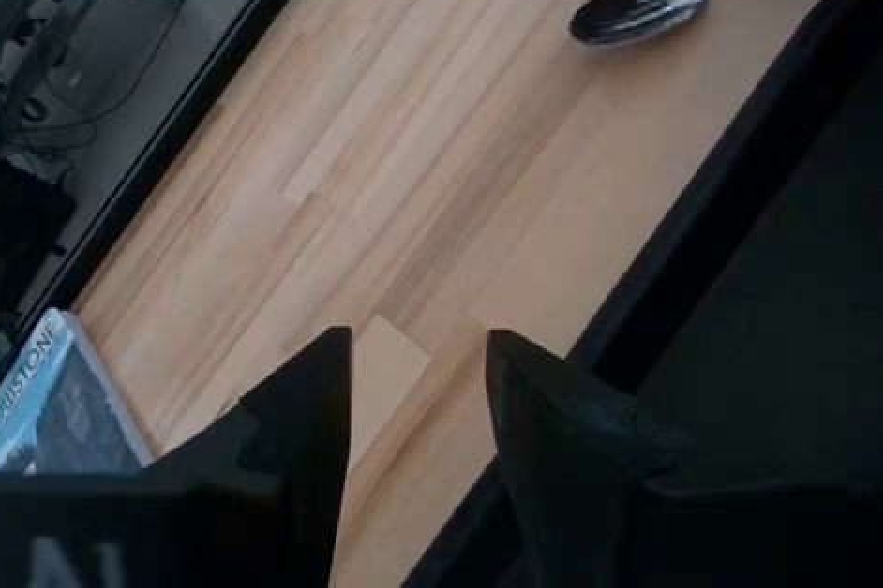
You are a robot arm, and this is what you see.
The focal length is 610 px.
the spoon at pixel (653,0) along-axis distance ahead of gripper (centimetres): 19.8
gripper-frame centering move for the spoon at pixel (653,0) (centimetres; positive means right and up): (11.6, 7.1)
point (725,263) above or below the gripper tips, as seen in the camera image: above
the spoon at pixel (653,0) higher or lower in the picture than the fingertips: higher
